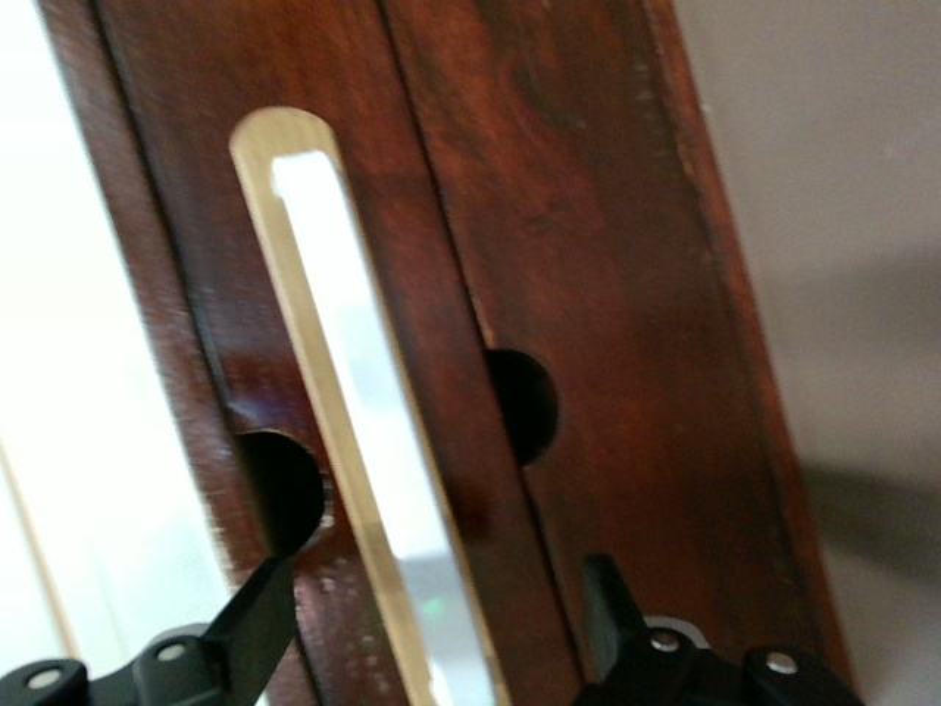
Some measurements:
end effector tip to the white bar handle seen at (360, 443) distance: 3.8 cm
